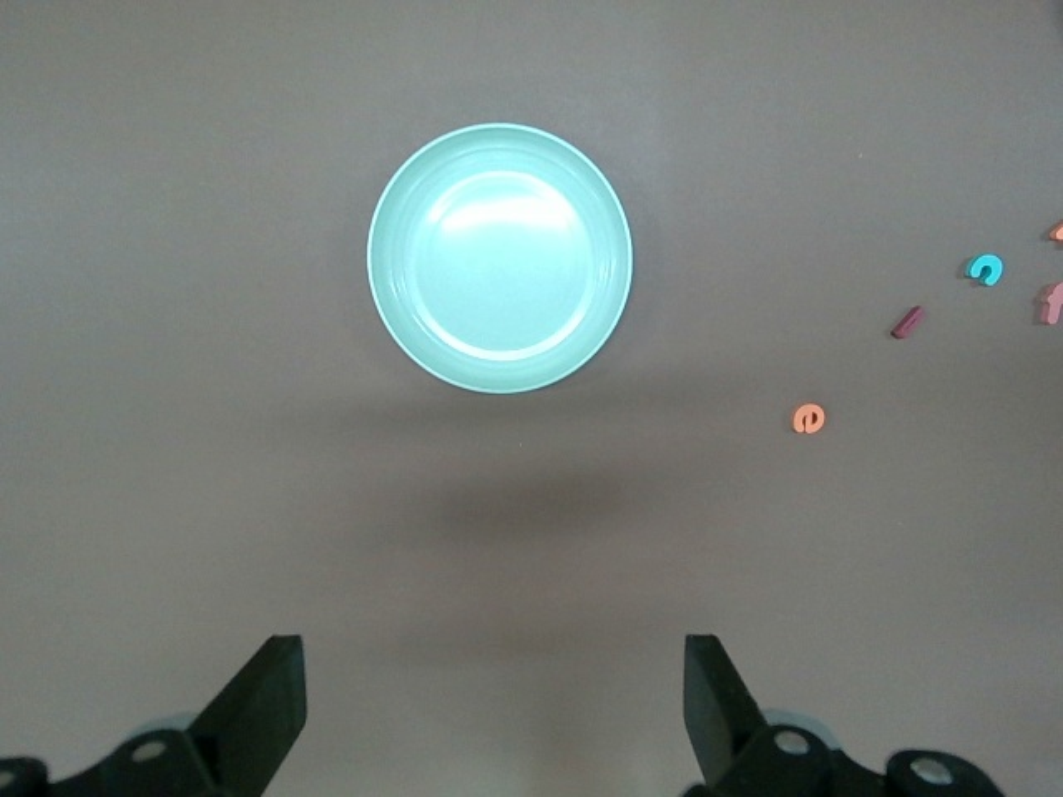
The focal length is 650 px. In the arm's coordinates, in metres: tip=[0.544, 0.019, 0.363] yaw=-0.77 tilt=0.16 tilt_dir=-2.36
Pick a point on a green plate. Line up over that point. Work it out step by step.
Green plate: pixel (500, 239)
Spot straight below the gripper: (524, 376)
Offset right in the image ≈ -0.015 m
Offset up in the image ≈ 0.103 m
Image right, in the arm's axes = (cos(yaw), sin(yaw)) = (cos(-0.77), sin(-0.77)) = (0.718, -0.696)
Image up, in the arm's axes = (-sin(yaw), cos(yaw)) = (0.696, 0.718)
Move = offset right × image right + offset up × image up = -0.015 × (0.718, -0.696) + 0.103 × (0.696, 0.718) = (0.061, 0.084) m
Goal = tip + move = (0.544, 0.019) + (0.061, 0.084) = (0.605, 0.103) m
Distance to move = √(0.061² + 0.084²) = 0.104 m
Lined up before moving (within 0.02 m)? 0.104 ≥ 0.02, so no
